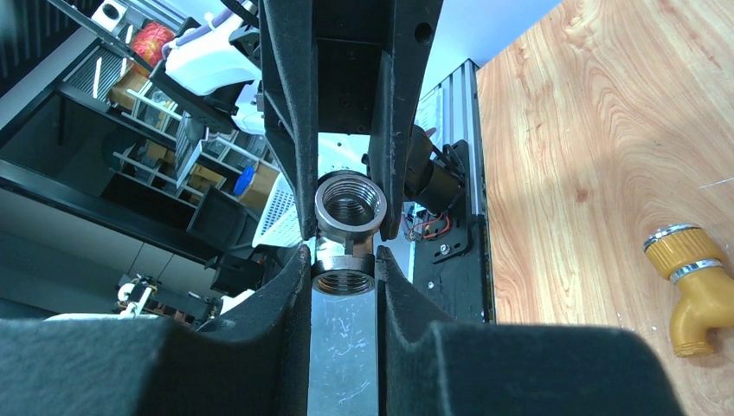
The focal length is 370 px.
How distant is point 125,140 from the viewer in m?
4.306

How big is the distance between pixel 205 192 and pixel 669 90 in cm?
325.8

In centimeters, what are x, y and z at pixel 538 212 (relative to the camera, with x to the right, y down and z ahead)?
(19.5, 0.8, 41.3)

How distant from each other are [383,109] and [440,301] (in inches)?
14.21

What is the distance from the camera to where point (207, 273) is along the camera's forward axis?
399.4cm

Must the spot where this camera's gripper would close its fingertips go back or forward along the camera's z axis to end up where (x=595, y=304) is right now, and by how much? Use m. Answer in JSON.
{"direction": "forward", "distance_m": 0.170}

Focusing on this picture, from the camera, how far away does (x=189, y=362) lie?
0.042m

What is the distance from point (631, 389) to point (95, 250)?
4482 millimetres

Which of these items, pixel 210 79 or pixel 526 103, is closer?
pixel 210 79

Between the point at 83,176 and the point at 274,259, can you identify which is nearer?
the point at 274,259

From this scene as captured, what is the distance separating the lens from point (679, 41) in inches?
14.38

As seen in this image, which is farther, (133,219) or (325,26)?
(133,219)

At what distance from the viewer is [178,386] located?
0.130ft

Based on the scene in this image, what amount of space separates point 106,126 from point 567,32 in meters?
4.966

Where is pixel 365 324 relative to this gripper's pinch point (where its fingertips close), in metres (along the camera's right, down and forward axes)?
(0.009, 0.167, 0.437)

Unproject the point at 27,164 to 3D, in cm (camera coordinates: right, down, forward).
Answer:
(-331.0, -41.1, 362.6)

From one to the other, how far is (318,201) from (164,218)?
4843 mm

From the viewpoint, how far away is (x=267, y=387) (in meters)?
0.063

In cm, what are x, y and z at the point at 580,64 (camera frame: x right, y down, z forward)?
(27.0, -17.6, 46.0)

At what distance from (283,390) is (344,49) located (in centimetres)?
14.7

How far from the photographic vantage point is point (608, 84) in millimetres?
412

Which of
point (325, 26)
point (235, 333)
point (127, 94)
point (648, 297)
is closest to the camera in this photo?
point (235, 333)

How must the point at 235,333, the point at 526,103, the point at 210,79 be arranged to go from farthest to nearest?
the point at 526,103
the point at 210,79
the point at 235,333

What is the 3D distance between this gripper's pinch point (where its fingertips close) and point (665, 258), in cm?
24.7

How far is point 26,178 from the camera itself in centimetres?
333.7

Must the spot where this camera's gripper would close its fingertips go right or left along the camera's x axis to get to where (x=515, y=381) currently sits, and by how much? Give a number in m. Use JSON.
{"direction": "right", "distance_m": 0.019}

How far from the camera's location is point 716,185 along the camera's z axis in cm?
28.6
